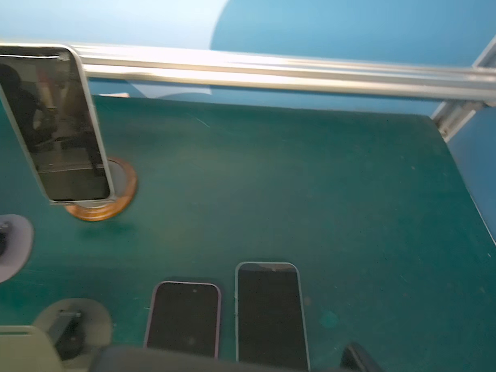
How far is the empty grey stand at (18, 360) from me, looking through this camera, in cm?
Answer: 19.4 centimeters
I'd like to know the width of the white-edged phone at (52, 125). (in cm)
Answer: 7.4 centimeters
Which is farther from the spot the photo was taken from, the wooden phone stand at (102, 211) or the white-edged phone at (52, 125)?
Answer: the wooden phone stand
How far off is the empty grey stand at (18, 360) from the white-edged phone at (52, 125), in cm?
Answer: 18.2 centimeters
